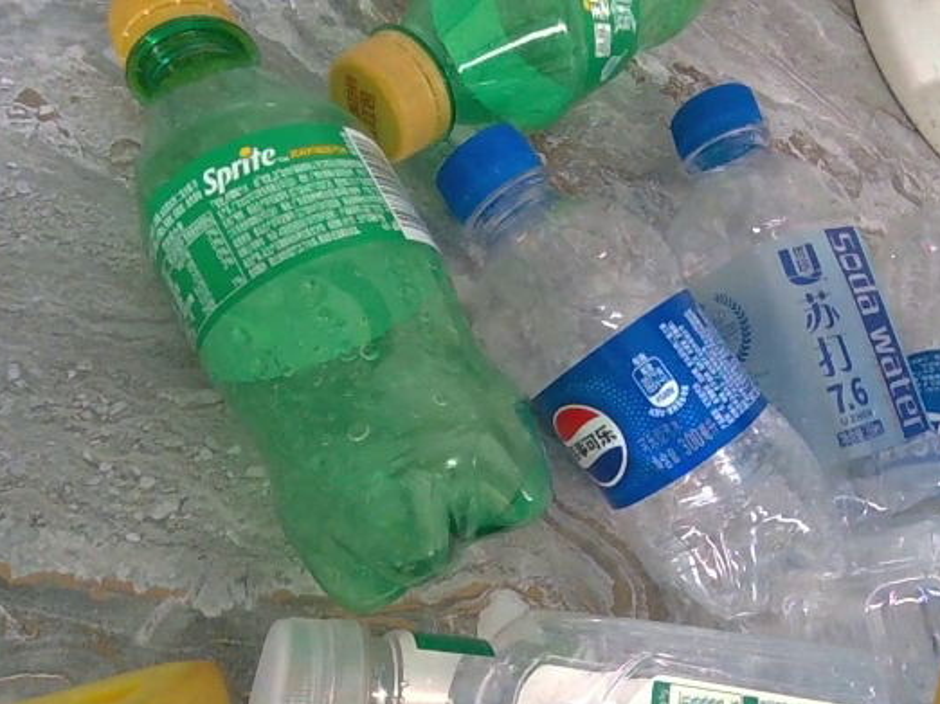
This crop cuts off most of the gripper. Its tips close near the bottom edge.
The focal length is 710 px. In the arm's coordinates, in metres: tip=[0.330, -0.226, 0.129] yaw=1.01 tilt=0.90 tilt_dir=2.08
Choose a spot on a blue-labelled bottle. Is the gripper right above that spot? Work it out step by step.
Blue-labelled bottle: pixel (768, 243)
Going straight down, the gripper lands at: (414, 684)
Error right in the image ≈ 0.103 m
Error up in the image ≈ 0.131 m
Image right, in the arm's axes = (cos(yaw), sin(yaw)) = (cos(1.01), sin(1.01)) = (0.532, 0.847)
Image up, in the arm's axes = (-sin(yaw), cos(yaw)) = (-0.847, 0.532)
Move = error right · image right + error up · image up = 0.103 · (0.532, 0.847) + 0.131 · (-0.847, 0.532) = (-0.056, 0.157) m
New position = tip + move = (0.330, -0.226) + (-0.056, 0.157) = (0.274, -0.069) m
Distance to move = √((-0.056)² + 0.157²) = 0.167 m
Lined up (within 0.02 m)? 0.167 ≥ 0.02, so no
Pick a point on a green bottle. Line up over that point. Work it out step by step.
Green bottle: pixel (296, 256)
Going straight down, the gripper lands at: (414, 684)
Error right in the image ≈ -0.036 m
Error up in the image ≈ 0.082 m
Image right, in the arm's axes = (cos(yaw), sin(yaw)) = (cos(1.01), sin(1.01)) = (0.532, 0.847)
Image up, in the arm's axes = (-sin(yaw), cos(yaw)) = (-0.847, 0.532)
Move = error right · image right + error up · image up = -0.036 · (0.532, 0.847) + 0.082 · (-0.847, 0.532) = (-0.089, 0.013) m
New position = tip + move = (0.330, -0.226) + (-0.089, 0.013) = (0.241, -0.213) m
Distance to move = √((-0.089)² + 0.013²) = 0.090 m
Already lined up (within 0.02 m)? 0.090 ≥ 0.02, so no
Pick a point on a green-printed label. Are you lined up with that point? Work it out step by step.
Green-printed label: pixel (289, 193)
Going straight down, the gripper lands at: (414, 684)
Error right in the image ≈ -0.039 m
Error up in the image ≈ 0.096 m
Image right, in the arm's axes = (cos(yaw), sin(yaw)) = (cos(1.01), sin(1.01)) = (0.532, 0.847)
Image up, in the arm's axes = (-sin(yaw), cos(yaw)) = (-0.847, 0.532)
Move = error right · image right + error up · image up = -0.039 · (0.532, 0.847) + 0.096 · (-0.847, 0.532) = (-0.102, 0.018) m
New position = tip + move = (0.330, -0.226) + (-0.102, 0.018) = (0.228, -0.208) m
Distance to move = √((-0.102)² + 0.018²) = 0.104 m
Lined up (within 0.02 m)? 0.104 ≥ 0.02, so no
